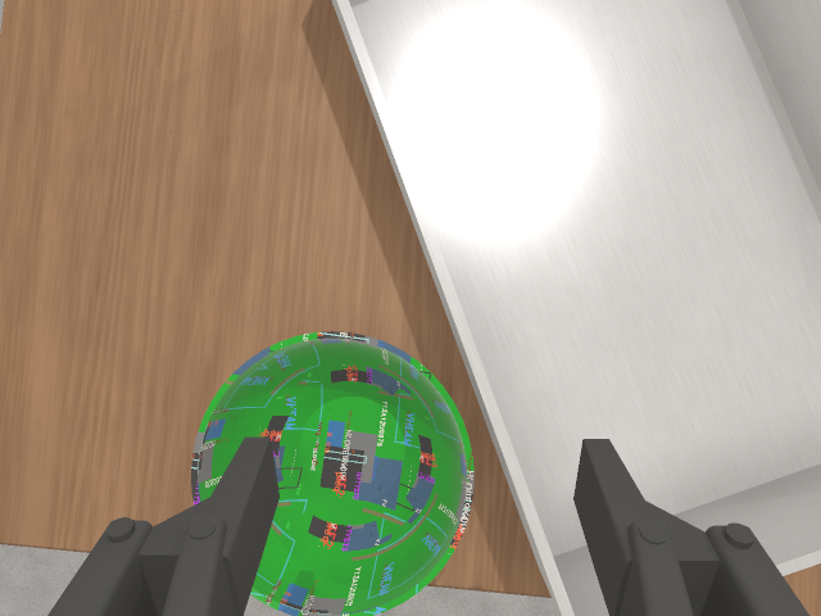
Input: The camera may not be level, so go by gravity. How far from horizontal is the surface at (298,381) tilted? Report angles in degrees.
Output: About 54°
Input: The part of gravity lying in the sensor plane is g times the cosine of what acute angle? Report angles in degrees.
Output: About 85°
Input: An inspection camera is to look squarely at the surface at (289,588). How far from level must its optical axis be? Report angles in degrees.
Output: About 11°
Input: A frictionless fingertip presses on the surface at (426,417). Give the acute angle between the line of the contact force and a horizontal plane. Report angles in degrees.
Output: About 36°
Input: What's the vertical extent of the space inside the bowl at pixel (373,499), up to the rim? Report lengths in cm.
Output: About 6.1 cm
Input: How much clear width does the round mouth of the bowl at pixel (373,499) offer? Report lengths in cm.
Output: About 12.1 cm
